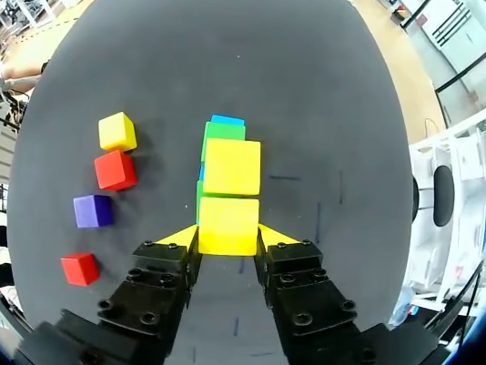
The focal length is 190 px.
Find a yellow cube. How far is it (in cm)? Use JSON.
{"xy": [228, 227], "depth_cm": 9.1}
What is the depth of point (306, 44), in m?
0.251
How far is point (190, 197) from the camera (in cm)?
18.1
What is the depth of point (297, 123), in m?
0.214
